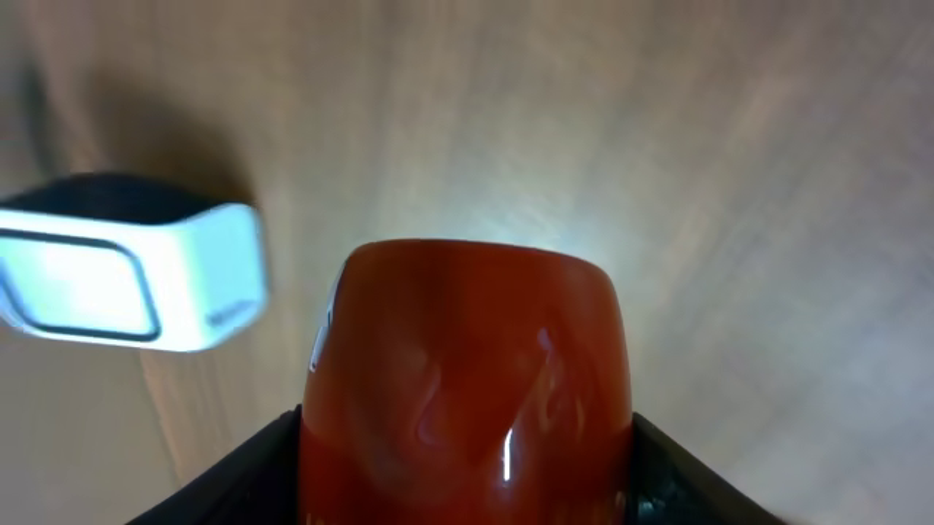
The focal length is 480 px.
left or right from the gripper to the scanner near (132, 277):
left
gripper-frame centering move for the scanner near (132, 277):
178 mm left, then 41 mm down
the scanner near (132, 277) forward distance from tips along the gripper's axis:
151 mm
